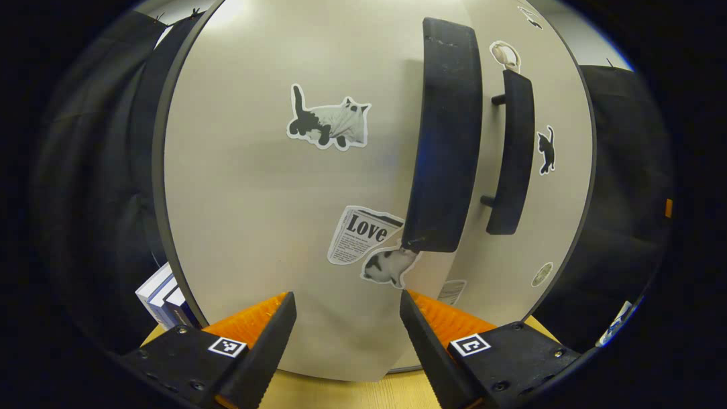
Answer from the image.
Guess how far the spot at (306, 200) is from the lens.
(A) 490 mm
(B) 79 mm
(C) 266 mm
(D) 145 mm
D

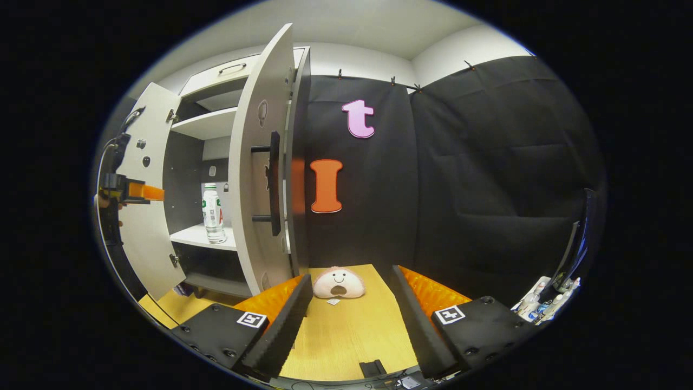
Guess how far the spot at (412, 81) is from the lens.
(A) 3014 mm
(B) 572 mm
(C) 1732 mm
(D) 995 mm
D

